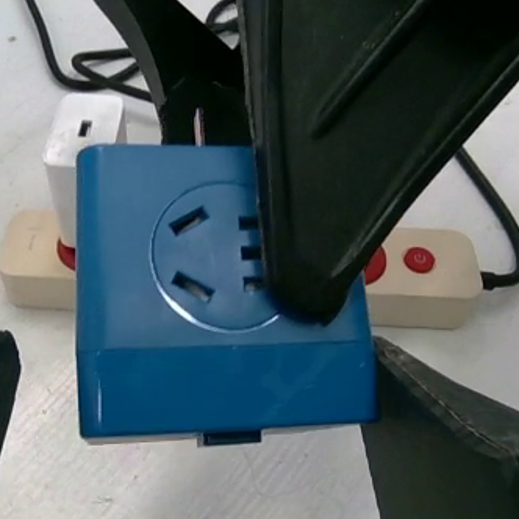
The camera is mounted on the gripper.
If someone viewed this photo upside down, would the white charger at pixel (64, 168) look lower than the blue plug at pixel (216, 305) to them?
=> yes
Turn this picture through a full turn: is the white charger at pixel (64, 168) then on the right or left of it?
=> left
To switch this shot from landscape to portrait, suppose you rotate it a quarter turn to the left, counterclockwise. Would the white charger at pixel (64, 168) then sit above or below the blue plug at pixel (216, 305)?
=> below
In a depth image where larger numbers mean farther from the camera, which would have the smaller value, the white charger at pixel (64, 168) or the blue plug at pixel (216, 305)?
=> the blue plug
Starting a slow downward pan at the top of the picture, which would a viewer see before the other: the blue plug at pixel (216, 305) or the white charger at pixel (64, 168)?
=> the white charger
